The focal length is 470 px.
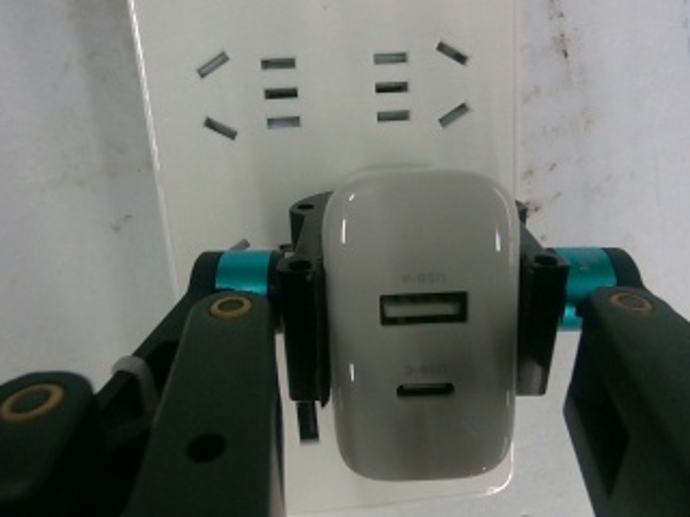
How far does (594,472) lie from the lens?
0.235 ft

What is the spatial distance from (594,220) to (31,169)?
16.9 centimetres

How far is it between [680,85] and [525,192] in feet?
0.19

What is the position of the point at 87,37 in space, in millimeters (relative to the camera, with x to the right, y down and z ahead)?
(-69, -59, 128)

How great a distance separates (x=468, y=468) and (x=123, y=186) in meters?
0.12

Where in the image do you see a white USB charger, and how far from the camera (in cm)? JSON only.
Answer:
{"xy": [417, 332], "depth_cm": 8.3}

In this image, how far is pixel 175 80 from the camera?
104mm

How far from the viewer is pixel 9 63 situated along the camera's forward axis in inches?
5.06

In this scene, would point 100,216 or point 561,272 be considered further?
point 100,216

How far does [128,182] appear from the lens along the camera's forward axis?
137 millimetres

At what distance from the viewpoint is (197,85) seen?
10.4 cm

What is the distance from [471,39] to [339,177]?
4.3cm

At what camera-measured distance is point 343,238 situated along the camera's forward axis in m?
0.08

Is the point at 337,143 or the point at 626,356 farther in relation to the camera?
the point at 337,143

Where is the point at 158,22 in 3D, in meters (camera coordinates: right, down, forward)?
(-0.040, -0.051, 0.101)

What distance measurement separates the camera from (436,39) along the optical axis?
10.4cm

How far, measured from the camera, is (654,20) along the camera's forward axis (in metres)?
0.13
